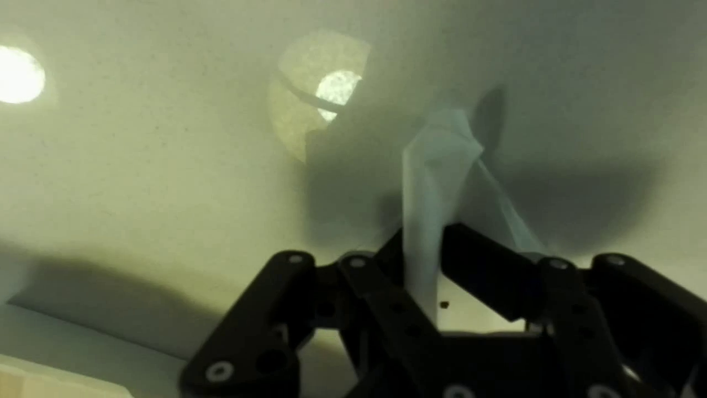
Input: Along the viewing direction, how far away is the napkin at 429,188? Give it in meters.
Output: 0.14
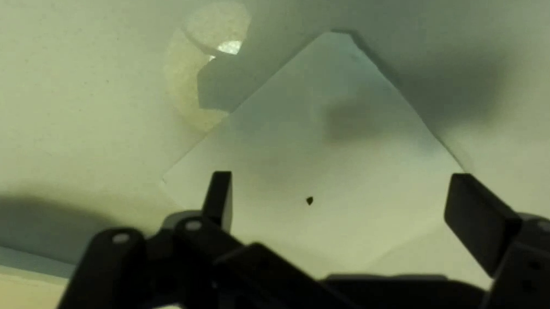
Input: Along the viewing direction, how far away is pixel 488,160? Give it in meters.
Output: 0.21
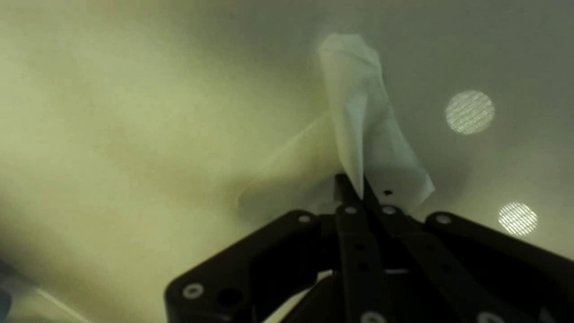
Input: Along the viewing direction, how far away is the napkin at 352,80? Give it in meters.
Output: 0.13
